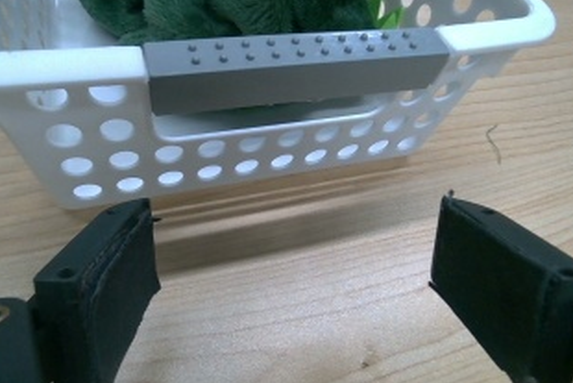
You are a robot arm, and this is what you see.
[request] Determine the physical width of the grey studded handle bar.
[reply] 17 mm
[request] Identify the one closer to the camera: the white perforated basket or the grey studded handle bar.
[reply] the grey studded handle bar
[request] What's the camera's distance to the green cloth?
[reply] 131 mm
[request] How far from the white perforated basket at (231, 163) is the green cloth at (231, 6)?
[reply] 52 mm
